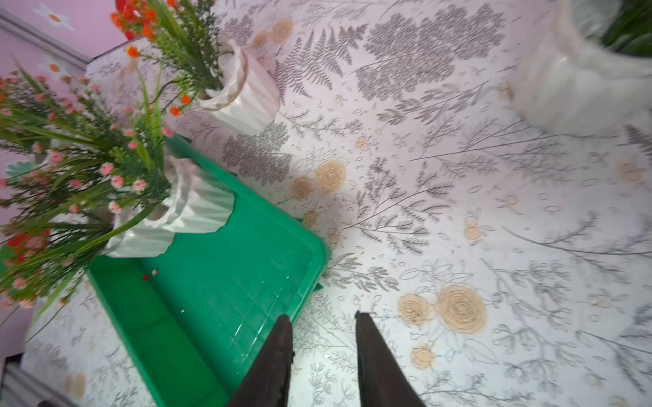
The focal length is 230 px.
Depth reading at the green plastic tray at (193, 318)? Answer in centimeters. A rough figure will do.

33 cm

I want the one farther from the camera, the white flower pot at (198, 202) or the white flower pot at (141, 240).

The white flower pot at (141, 240)

